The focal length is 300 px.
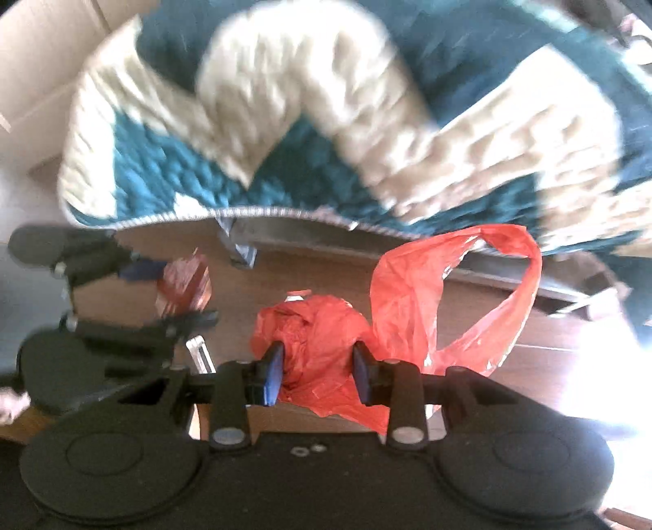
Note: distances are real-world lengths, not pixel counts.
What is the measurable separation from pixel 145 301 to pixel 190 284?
13.89 inches

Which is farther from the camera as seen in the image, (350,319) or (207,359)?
(207,359)

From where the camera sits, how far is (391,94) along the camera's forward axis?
12.8 centimetres

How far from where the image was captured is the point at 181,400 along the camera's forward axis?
72 mm

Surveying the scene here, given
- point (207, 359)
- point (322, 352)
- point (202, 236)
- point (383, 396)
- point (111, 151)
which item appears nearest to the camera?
point (383, 396)

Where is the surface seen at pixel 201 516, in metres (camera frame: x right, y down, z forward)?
(-0.019, 0.038, 0.034)

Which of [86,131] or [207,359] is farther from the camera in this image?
[207,359]

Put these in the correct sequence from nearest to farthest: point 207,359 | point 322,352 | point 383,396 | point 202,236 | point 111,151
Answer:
point 383,396
point 322,352
point 111,151
point 207,359
point 202,236

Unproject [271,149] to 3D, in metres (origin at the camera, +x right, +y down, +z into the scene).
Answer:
(-0.033, -0.085, 0.188)

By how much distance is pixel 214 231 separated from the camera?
1.650ft

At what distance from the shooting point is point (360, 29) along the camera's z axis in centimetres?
10.5

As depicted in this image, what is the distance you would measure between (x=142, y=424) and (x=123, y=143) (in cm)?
21.2

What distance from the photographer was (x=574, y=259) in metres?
0.34

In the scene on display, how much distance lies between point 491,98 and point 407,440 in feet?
0.50

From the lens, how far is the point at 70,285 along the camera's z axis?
0.15 m

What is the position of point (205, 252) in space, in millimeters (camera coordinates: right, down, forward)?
(-198, -44, 494)

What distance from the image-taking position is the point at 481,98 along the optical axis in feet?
0.38

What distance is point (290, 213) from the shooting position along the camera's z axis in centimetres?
27.2

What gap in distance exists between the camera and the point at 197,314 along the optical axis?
0.21 m

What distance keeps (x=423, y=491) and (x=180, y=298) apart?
199mm

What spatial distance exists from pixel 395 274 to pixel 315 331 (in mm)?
49

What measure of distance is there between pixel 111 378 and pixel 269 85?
179mm

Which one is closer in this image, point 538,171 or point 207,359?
point 538,171
